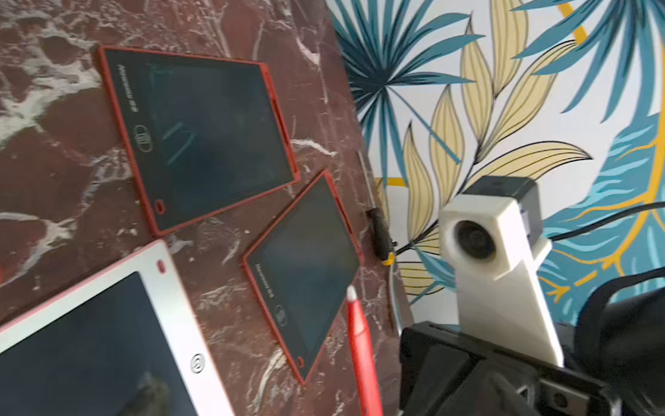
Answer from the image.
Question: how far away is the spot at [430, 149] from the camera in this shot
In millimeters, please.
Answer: 745

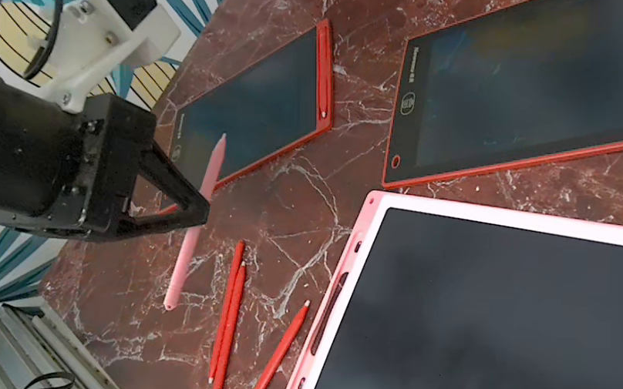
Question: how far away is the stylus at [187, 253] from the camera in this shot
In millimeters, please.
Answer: 459

